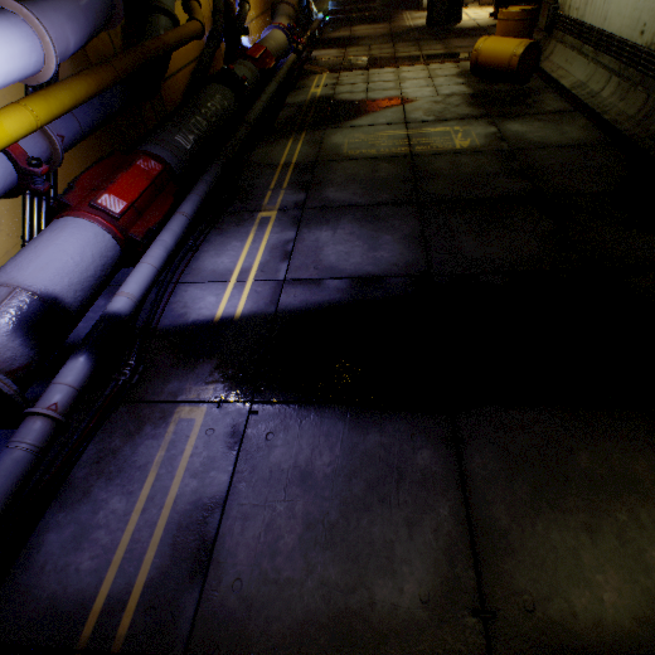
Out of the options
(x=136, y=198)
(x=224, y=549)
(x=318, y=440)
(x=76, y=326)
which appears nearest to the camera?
(x=224, y=549)

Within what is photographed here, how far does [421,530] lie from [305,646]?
2.70 ft

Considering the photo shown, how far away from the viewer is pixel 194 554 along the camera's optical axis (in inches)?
97.9

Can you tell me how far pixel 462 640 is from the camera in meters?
2.05

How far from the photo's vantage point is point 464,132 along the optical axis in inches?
256

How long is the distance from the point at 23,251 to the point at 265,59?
27.5 feet

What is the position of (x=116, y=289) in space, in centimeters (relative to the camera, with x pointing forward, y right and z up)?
(445, -227, 44)

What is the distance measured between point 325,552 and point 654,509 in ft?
6.27

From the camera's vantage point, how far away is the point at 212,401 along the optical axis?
3.25 meters

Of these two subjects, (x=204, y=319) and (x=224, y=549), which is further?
(x=204, y=319)

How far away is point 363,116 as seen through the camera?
24.9ft

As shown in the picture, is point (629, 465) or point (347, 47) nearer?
point (629, 465)

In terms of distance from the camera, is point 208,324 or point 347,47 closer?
point 208,324

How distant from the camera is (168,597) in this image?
2.35m

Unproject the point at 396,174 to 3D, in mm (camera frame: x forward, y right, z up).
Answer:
(5680, 1006, 2244)

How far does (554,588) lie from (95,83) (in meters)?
5.67

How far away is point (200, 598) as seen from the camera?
2330mm

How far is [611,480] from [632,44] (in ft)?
23.9

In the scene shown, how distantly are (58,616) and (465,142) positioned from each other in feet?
23.0

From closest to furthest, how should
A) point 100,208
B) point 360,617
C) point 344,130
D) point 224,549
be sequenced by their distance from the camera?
1. point 360,617
2. point 224,549
3. point 100,208
4. point 344,130

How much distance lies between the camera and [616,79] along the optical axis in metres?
6.54

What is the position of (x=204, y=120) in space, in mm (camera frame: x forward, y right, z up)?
(6372, -1966, 3362)

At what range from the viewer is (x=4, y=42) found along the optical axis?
9.89ft
